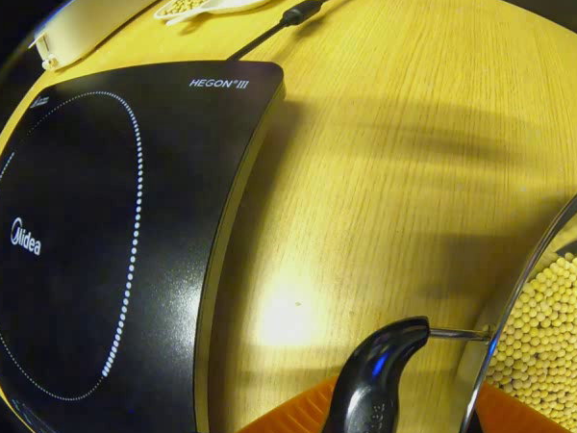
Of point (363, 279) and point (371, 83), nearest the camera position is point (363, 279).
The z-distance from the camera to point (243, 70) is 167mm.
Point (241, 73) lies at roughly 167mm from the camera.
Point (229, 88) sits 164mm from the camera.
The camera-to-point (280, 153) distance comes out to 206mm.
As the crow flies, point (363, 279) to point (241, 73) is 158mm.
